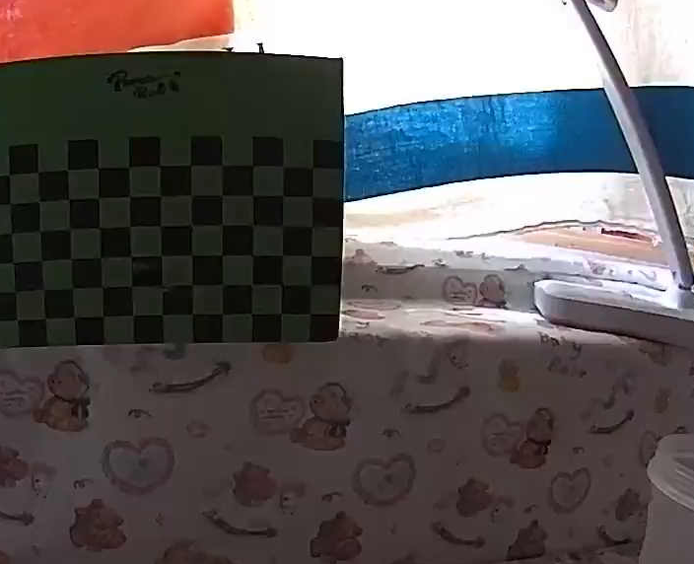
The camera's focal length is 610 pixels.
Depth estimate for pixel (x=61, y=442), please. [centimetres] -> ~27.0 cm
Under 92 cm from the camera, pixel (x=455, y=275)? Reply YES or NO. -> YES
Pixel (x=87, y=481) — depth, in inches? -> ~10.8 in
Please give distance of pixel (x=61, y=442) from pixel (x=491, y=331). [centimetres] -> ~24.0 cm
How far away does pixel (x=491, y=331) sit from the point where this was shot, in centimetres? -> ~33.8 cm
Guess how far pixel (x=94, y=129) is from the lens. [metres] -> ~0.240 m
